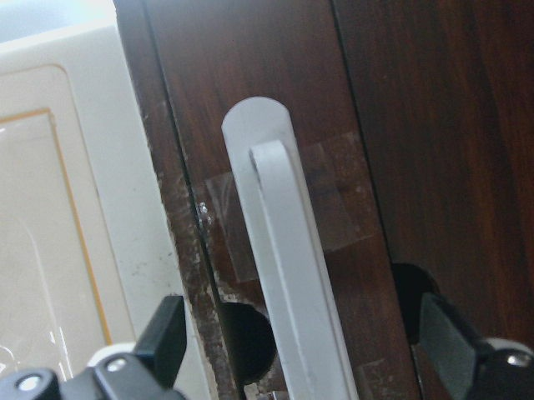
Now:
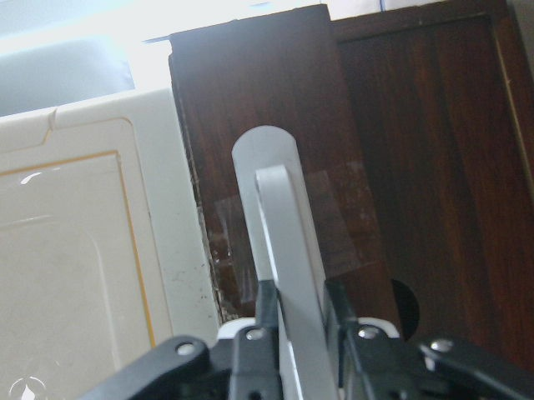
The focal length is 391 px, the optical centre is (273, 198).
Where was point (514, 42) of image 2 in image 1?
out of view
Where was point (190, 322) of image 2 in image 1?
hidden
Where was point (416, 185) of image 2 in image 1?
[439, 144]
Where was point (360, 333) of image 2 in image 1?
on the gripper
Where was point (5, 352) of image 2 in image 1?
out of view
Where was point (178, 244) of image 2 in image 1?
[137, 229]
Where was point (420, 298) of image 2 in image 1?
[443, 286]
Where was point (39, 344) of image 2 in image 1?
out of view
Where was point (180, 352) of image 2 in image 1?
on the gripper
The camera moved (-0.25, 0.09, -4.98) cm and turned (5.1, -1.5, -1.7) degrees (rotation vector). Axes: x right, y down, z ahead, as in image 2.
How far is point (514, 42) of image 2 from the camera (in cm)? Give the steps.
In image 1: out of view, so can't triangulate
Estimated depth ~ 22.9 cm
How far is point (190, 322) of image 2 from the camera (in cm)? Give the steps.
In image 1: hidden, so can't triangulate
Estimated depth ~ 22.1 cm
